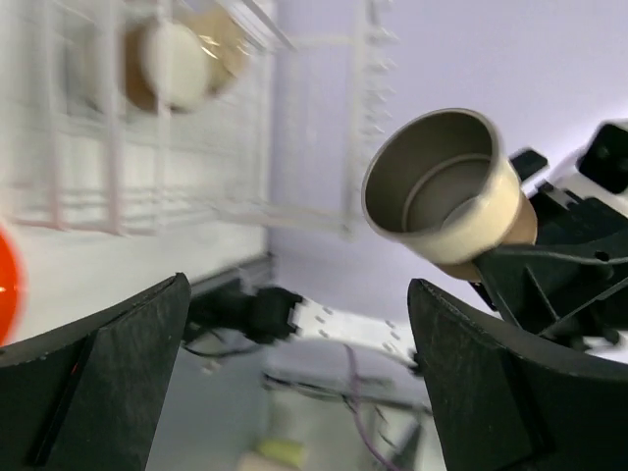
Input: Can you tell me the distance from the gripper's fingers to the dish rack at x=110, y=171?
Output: Around 19.8 cm
